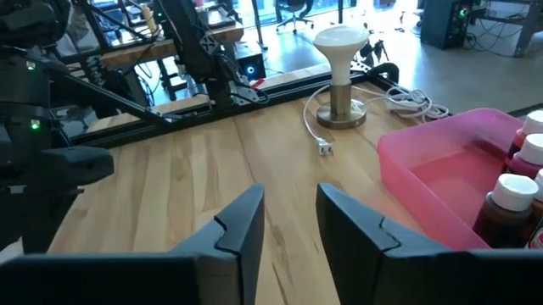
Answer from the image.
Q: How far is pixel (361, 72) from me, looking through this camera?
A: ~68.8 centimetres.
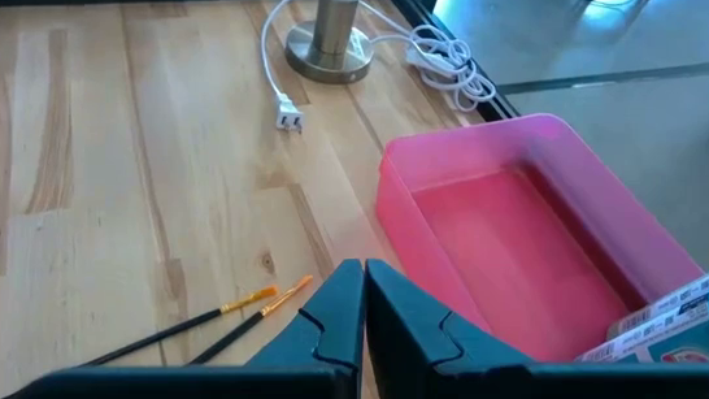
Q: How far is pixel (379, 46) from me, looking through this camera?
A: ~52.3 centimetres.
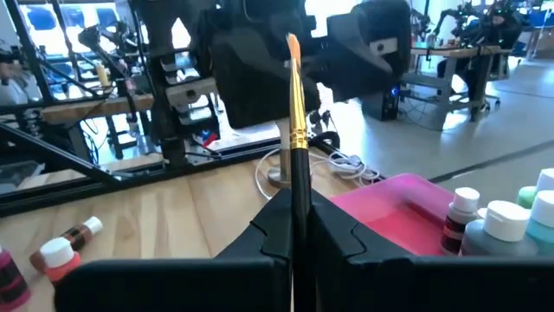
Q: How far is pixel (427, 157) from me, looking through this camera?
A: ~258.9 centimetres.
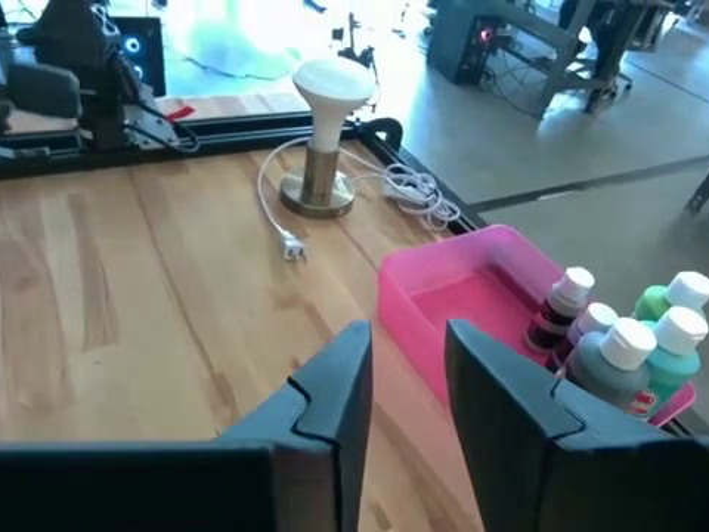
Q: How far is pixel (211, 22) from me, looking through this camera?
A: ~349.0 centimetres.
